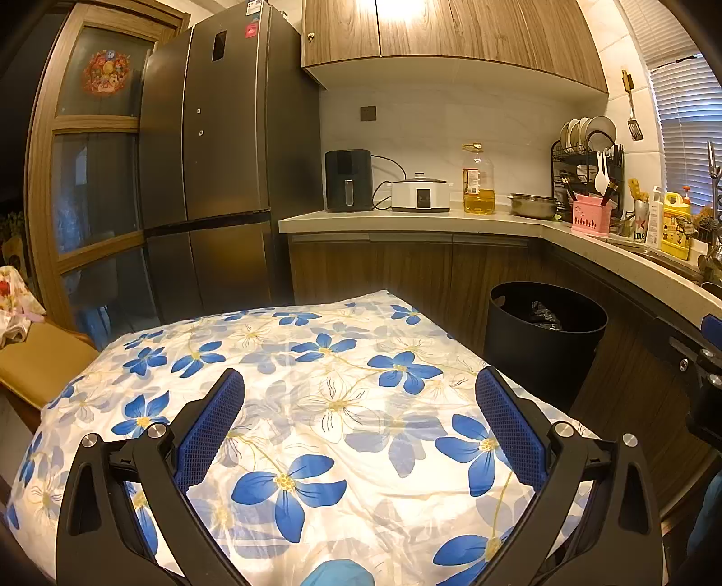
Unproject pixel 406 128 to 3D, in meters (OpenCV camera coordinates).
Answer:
(0.249, -0.883, 1.274)

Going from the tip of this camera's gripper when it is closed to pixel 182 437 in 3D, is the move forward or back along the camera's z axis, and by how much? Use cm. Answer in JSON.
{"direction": "back", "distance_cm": 6.7}

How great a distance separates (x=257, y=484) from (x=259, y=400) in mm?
122

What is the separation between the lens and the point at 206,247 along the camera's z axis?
0.95 meters

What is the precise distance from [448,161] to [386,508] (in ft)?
4.87

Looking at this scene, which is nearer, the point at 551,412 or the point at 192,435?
the point at 192,435

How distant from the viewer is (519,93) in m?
1.05

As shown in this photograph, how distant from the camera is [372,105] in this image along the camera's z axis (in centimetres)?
125.6

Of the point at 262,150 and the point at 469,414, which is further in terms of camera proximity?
the point at 262,150

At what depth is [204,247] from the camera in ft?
3.14

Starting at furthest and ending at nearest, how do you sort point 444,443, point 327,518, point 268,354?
1. point 268,354
2. point 444,443
3. point 327,518

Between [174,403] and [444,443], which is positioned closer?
[444,443]

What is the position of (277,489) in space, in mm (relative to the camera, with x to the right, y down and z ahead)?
(-74, 175, 198)

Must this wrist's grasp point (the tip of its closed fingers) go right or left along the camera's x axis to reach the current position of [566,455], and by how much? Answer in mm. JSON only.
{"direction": "right", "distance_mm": 57}

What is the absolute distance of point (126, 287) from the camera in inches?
40.47

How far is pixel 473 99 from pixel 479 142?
0.856 feet

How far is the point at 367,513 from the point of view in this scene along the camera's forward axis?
0.18 m

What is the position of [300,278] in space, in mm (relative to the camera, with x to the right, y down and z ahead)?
(-229, -65, 1077)

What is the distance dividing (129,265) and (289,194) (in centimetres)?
90.8

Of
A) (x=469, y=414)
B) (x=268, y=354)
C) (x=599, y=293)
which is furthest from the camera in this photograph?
(x=599, y=293)

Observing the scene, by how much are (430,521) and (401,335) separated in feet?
1.11

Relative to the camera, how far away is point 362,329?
50.4 centimetres

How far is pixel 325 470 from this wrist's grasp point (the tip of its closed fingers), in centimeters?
16.3

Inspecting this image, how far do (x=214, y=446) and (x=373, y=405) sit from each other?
24.9 centimetres

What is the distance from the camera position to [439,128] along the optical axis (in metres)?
1.24

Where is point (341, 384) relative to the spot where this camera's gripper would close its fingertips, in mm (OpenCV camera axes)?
(-22, 79, 210)

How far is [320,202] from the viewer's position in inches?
56.48
